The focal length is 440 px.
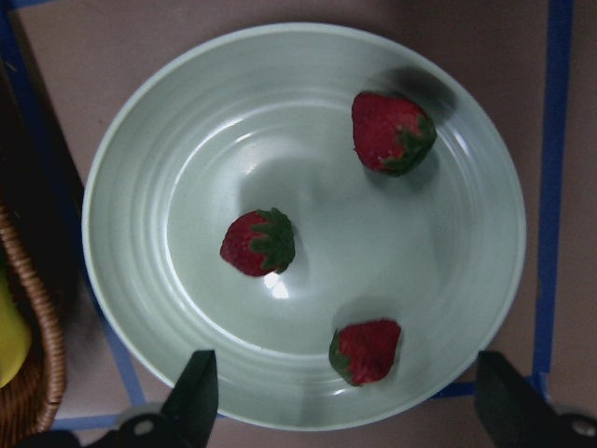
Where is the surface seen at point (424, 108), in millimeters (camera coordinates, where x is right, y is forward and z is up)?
(50, 183, 48)

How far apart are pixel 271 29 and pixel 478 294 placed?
15.2 centimetres

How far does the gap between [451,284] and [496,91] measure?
3.63 inches

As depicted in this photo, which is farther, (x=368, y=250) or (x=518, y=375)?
(x=368, y=250)

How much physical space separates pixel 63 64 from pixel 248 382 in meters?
0.182

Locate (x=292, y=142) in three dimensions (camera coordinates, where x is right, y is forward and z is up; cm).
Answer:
(-0.6, 19.8, 3.7)

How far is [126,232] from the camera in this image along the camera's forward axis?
0.208 m

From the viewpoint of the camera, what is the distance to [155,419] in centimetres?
10.0

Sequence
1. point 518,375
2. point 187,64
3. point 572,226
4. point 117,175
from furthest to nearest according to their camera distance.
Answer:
point 572,226 > point 117,175 > point 187,64 > point 518,375

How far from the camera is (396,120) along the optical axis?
0.553 ft

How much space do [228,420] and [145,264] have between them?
12.0 cm

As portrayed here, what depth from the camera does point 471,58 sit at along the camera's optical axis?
0.617 ft

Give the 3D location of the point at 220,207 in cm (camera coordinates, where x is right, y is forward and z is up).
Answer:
(-4.2, 21.1, 0.8)

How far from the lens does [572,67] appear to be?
0.187m

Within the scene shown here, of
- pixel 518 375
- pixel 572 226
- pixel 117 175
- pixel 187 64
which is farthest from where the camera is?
pixel 572 226

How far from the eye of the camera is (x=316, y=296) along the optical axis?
22.8 centimetres

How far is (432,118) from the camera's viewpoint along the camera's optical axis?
0.184 meters

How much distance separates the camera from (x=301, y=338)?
23.7 centimetres

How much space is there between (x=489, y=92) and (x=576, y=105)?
3.9cm

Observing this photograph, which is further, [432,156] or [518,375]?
[432,156]

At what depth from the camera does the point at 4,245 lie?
0.179 meters

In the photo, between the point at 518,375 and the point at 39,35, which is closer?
the point at 518,375

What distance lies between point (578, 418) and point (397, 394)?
0.468 feet
